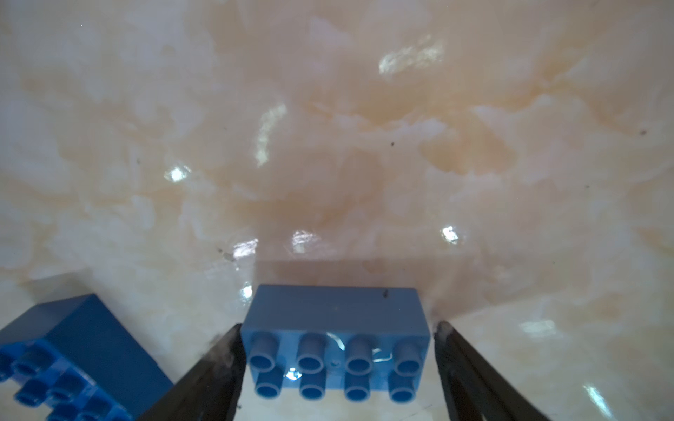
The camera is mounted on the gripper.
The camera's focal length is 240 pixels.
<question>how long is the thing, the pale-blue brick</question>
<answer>Approx. 6.1 centimetres</answer>
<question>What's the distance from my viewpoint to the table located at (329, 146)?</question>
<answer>Approx. 7.2 centimetres</answer>
